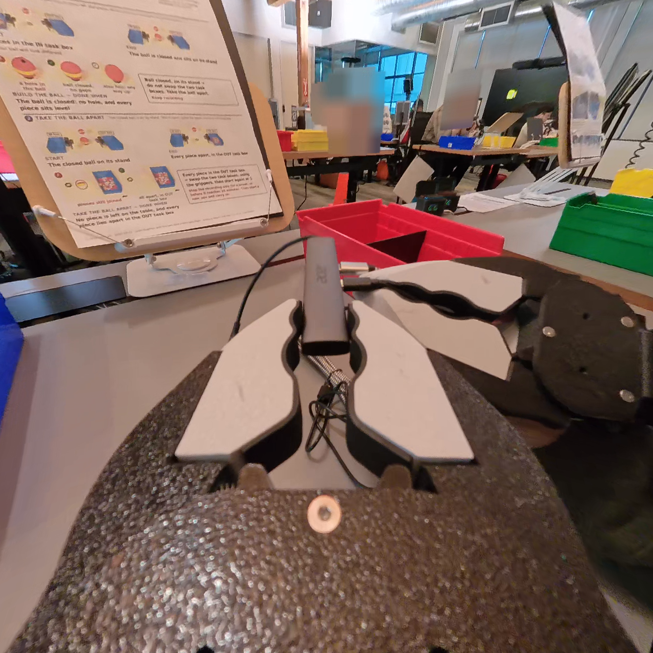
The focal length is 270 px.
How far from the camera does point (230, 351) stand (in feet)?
0.305

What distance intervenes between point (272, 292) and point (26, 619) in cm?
39.7

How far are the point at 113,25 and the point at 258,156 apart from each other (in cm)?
21.5

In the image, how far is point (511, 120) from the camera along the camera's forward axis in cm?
285.6

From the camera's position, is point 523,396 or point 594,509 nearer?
point 523,396

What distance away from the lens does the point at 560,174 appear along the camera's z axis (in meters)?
1.027

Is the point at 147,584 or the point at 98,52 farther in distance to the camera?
the point at 98,52

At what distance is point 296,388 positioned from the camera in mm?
79

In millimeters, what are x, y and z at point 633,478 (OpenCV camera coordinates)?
(165, 82, 147)

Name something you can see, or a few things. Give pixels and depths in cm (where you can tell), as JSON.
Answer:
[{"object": "slim grey hub", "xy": [319, 282], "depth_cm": 14.6}, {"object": "clipboard stand", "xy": [141, 123], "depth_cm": 36.2}, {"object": "braided cable", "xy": [332, 371]}, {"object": "green bin", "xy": [607, 229], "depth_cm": 54.3}, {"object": "red bin", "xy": [406, 226]}, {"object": "blue bin", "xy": [7, 353], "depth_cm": 30.5}]

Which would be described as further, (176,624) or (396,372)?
(396,372)

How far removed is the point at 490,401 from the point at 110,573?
5.75 inches

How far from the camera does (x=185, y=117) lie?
38.9cm

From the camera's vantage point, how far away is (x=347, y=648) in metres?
0.036

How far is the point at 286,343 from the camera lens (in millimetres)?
97

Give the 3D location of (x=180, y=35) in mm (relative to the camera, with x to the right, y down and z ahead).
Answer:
(-205, -409, 385)

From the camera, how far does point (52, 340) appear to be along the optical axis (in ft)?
1.165

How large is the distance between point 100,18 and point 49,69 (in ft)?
0.319
